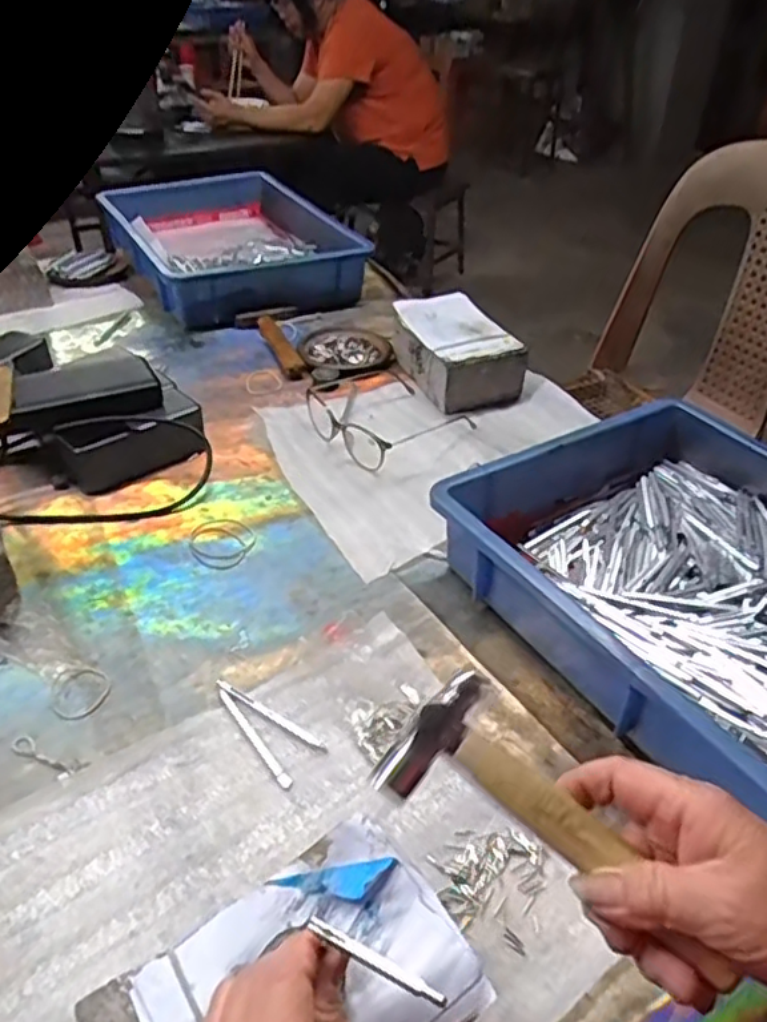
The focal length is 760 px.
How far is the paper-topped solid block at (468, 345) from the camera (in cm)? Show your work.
Endpoints: (395, 353), (527, 353)
True size ≈ 15.4 cm
Apparent size = 527 - 395 = 132 px
Distance from the camera = focal length * true size / apparent size = 760 * 15.4 / 132 = 88.7 cm
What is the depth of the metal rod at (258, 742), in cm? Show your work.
Endpoints: (219, 688), (289, 789)
True size ≈ 8.1 cm
Apparent size = sqrt((289 - 219)^2 + (789 - 688)^2) = 123 px
Distance from the camera = focal length * true size / apparent size = 760 * 8.1 / 123 = 50.0 cm
